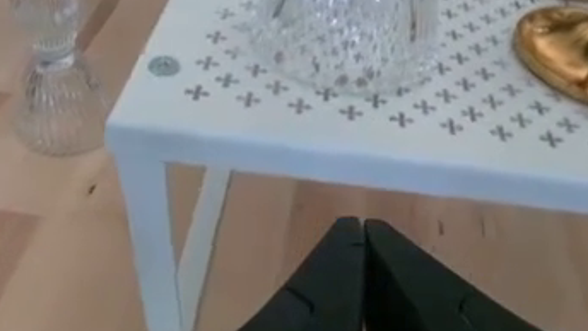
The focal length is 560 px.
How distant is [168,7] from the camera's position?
0.201 metres

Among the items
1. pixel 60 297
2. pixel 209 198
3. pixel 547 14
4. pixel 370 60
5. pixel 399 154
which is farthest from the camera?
pixel 209 198

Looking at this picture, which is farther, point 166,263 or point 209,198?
point 209,198

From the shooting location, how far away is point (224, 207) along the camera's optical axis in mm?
335

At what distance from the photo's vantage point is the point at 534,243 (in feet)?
1.110

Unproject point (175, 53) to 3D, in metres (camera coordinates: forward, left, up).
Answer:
(0.182, 0.039, 0.037)

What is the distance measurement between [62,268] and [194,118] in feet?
0.574

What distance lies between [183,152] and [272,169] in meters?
0.026

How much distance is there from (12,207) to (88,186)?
0.041 metres

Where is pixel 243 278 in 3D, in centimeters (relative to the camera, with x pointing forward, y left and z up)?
(30.2, 2.7, -6.1)

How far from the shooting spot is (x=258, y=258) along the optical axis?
1.022 feet

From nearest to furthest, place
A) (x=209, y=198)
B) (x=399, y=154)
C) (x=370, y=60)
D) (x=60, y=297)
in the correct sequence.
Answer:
(x=399, y=154), (x=370, y=60), (x=60, y=297), (x=209, y=198)

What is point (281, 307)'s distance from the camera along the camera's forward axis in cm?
6.8

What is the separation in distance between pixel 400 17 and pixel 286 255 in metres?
0.171

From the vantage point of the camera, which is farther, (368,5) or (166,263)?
(166,263)

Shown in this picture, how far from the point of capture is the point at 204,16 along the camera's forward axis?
20.0cm

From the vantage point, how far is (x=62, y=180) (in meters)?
0.336

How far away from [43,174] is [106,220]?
54mm

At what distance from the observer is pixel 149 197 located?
17.8 centimetres

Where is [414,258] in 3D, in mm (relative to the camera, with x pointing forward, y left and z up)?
(85, -18, -14)

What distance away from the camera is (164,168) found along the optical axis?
0.168m

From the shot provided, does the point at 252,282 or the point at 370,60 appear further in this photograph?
the point at 252,282

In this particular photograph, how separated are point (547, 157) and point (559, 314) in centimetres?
17.8
